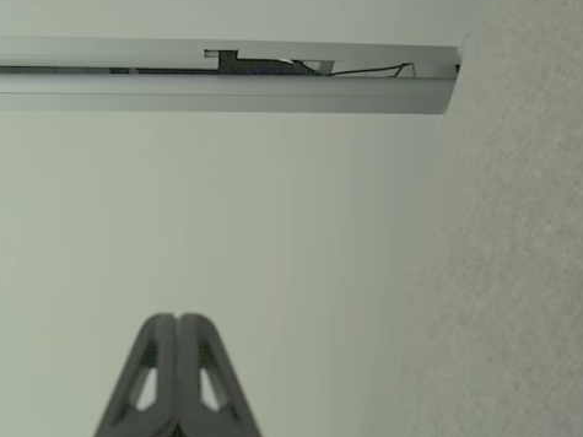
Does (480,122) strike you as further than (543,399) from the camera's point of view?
Yes

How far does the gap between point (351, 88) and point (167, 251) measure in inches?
11.30

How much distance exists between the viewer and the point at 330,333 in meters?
0.83

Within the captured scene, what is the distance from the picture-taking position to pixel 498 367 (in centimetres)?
27.4

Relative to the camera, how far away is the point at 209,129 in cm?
68.1

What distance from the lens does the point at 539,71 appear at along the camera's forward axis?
0.27m

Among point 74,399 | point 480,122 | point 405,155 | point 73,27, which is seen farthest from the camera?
point 74,399

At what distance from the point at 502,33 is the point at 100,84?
457 mm

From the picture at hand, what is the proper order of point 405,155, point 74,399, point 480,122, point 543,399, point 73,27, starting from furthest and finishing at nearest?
1. point 74,399
2. point 405,155
3. point 73,27
4. point 480,122
5. point 543,399

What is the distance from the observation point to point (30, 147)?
666 mm

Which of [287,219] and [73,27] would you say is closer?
[73,27]

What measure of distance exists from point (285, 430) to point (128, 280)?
1.192ft

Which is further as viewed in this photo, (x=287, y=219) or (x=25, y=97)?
(x=287, y=219)

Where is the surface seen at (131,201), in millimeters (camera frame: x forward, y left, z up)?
(711, 191, 22)

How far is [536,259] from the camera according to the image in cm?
25.3

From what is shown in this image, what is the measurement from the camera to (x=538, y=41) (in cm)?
27.3

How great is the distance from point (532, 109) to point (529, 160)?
21 mm

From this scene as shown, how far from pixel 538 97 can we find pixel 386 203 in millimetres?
478

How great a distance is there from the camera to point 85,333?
79.6 centimetres

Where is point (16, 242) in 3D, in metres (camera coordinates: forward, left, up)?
(0.719, 0.347, -0.027)

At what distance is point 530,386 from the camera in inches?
9.73

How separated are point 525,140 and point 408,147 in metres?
0.45

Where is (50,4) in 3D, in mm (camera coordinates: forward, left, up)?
(603, 242, 218)
